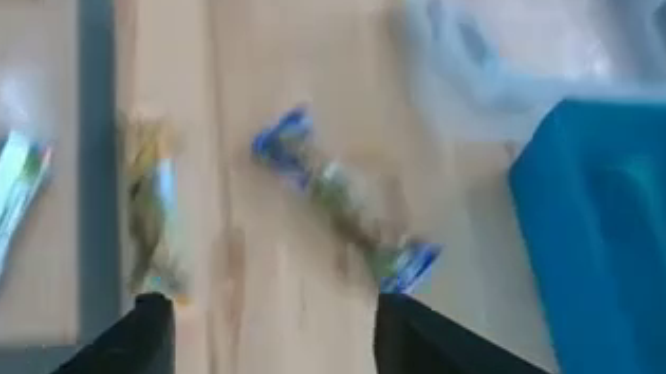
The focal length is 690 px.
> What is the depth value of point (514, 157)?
~20.2 in
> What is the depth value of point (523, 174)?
~19.1 in
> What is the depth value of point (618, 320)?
~15.5 in
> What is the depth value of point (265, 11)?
~20.0 in
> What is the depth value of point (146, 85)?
~17.4 in
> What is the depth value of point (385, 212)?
~17.9 in
